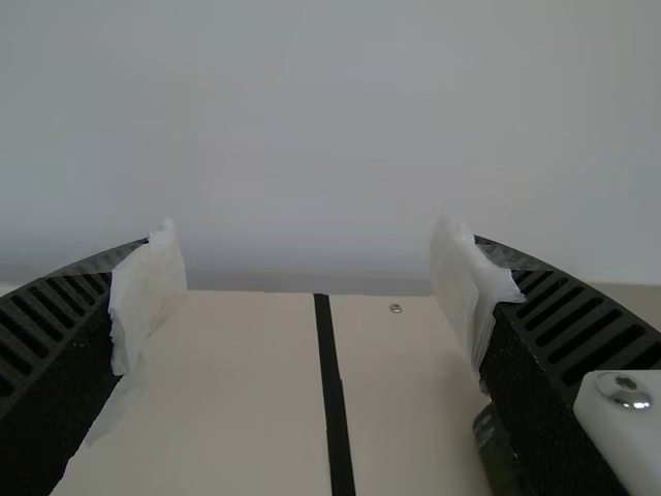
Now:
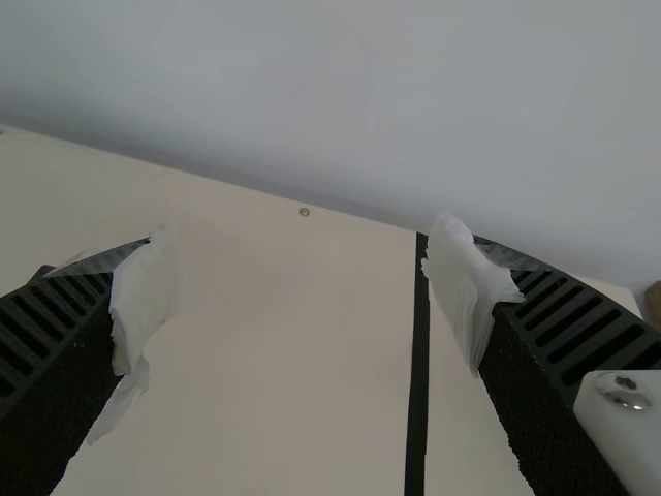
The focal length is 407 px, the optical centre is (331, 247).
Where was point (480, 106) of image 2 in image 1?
[347, 139]
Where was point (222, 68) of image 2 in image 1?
[15, 146]
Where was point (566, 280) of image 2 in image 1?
on the gripper
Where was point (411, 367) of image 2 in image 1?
[332, 483]
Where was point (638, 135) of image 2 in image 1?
[520, 141]
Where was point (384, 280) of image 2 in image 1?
[282, 367]
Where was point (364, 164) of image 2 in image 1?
[233, 228]
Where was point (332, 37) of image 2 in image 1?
[146, 87]
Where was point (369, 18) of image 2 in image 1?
[184, 57]
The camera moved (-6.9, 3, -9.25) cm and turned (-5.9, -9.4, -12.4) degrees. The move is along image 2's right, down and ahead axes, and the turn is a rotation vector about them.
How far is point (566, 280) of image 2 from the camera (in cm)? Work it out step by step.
Same point in image 1: it moves with the camera, so can't triangulate
Depth by eye ≈ 8.6 cm
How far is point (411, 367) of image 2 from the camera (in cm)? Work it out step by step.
Same point in image 1: (332, 483)
Lens distortion: small
Without the rotation = (332, 483) rotated by (5.9, 9.4, 12.4) degrees = (353, 433)
Disparity in y = 433 - 367 = 66 px
Pixels from centre = 433 - 247 = 186 px
Depth = (focal length * move down - pixels from centre * move ahead) / disparity = (407 * 3 - 186 * (-9.25)) / 66 = (1221 - (-1720.5)) / 66 = 2941.5 / 66 = 44.6 cm
